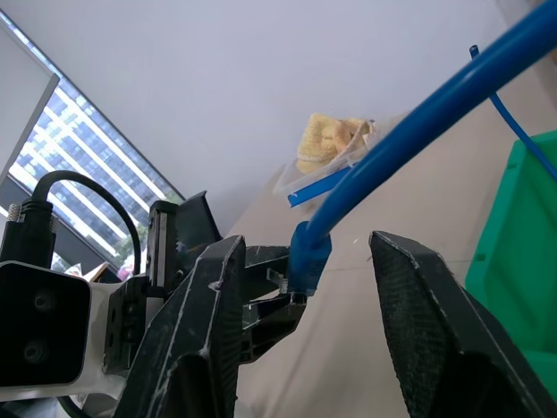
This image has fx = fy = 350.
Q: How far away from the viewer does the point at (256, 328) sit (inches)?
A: ~6.0 inches
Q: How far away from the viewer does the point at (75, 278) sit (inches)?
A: ~5.8 inches
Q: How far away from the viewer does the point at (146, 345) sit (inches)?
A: ~2.4 inches
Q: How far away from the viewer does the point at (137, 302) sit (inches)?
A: ~6.3 inches
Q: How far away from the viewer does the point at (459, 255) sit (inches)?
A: ~12.4 inches
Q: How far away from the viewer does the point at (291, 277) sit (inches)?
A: ~4.3 inches
